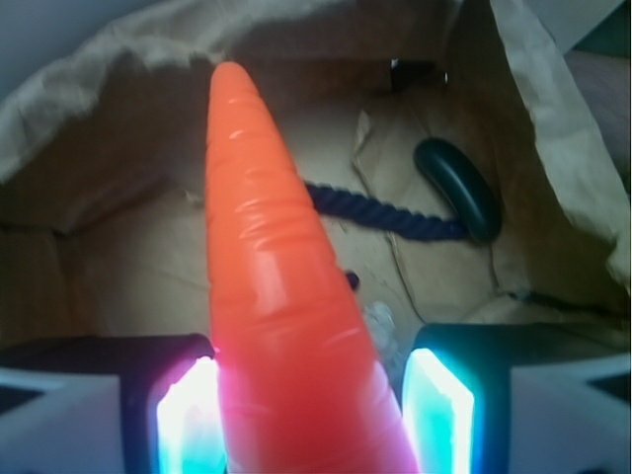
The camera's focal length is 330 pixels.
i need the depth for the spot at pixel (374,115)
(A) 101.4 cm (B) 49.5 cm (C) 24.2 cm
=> (C)
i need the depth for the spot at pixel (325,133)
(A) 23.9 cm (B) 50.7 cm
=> (A)
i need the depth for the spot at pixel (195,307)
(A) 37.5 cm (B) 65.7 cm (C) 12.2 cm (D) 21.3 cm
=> (D)
